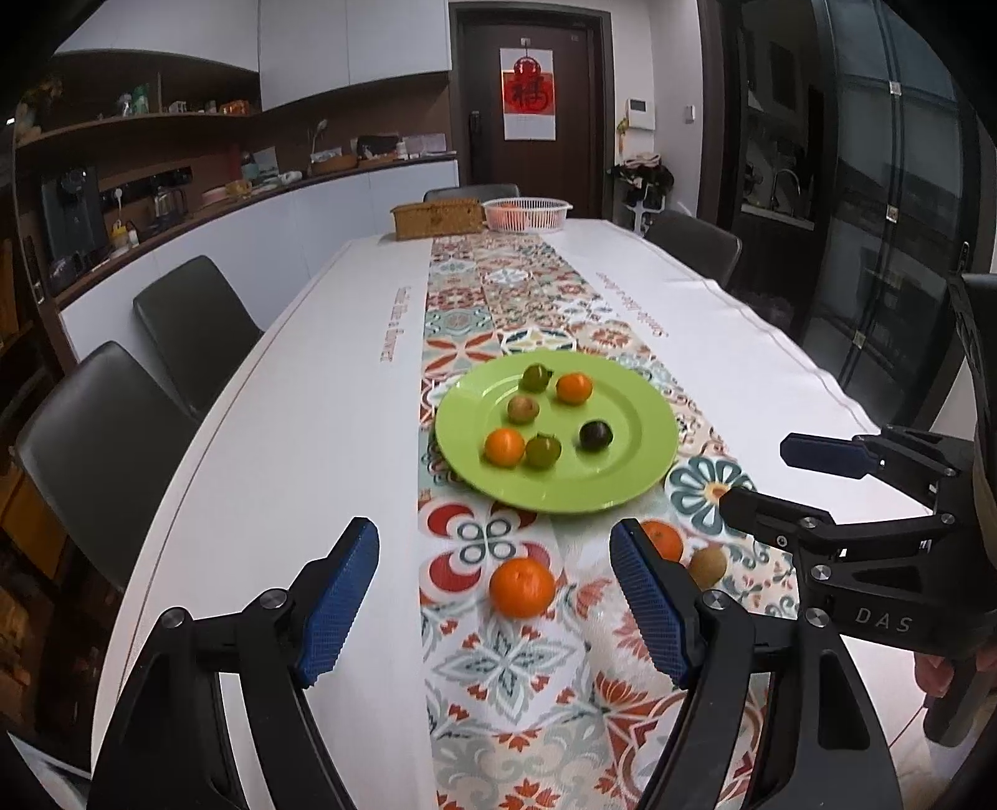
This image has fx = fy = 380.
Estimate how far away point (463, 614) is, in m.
0.224
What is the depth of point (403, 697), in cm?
18.0
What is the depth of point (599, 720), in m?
0.164
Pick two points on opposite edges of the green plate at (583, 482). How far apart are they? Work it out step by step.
Actual size ≈ 21.4 cm
Edge pixels: (435, 432), (677, 432)
Size in pixels = 677 - 435 = 242 px
